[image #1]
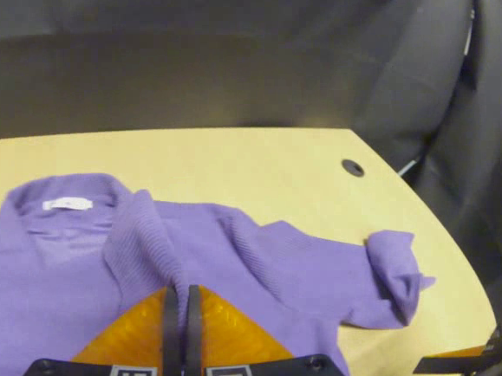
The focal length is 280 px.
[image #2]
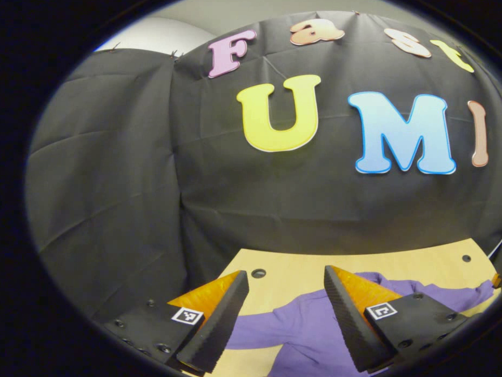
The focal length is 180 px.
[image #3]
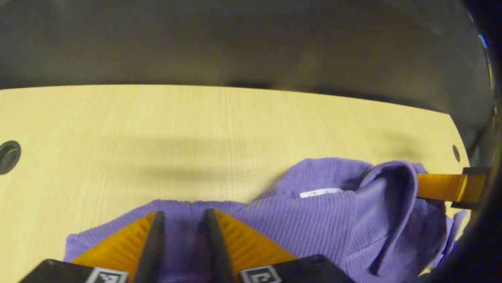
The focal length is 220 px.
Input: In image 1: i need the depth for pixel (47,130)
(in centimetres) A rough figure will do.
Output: 34
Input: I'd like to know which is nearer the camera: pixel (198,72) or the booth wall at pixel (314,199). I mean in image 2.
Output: booth wall at pixel (314,199)
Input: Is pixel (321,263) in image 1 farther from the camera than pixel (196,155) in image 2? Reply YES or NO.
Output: NO.
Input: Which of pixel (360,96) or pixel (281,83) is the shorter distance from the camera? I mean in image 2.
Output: pixel (360,96)
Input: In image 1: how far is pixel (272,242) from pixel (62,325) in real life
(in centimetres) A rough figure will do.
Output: 24
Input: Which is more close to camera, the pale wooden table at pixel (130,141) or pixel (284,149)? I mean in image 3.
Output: pale wooden table at pixel (130,141)
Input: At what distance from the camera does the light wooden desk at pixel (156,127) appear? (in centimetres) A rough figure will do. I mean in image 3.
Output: 23
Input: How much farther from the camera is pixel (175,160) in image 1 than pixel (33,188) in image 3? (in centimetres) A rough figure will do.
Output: 27
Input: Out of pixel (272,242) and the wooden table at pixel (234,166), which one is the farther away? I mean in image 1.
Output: wooden table at pixel (234,166)
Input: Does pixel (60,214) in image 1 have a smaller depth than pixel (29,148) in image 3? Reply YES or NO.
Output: NO.
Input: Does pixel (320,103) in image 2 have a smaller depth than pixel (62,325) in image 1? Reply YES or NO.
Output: NO.
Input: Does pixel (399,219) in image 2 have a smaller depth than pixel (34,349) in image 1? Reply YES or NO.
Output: NO.
